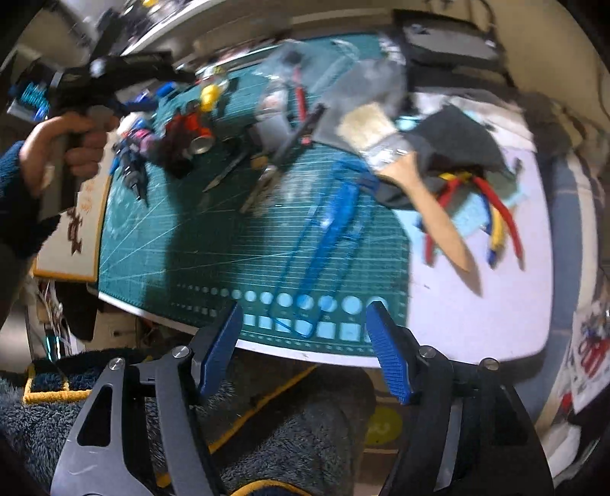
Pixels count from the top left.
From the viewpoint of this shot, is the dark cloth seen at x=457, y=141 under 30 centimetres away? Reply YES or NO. YES
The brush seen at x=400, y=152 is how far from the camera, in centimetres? 18.3 centimetres
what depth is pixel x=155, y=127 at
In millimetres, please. 342 millimetres
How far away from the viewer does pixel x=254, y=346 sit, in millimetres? 224 millimetres
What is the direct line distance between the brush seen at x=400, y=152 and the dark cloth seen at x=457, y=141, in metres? 0.057 metres
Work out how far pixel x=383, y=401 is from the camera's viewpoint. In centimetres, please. 79.6 centimetres
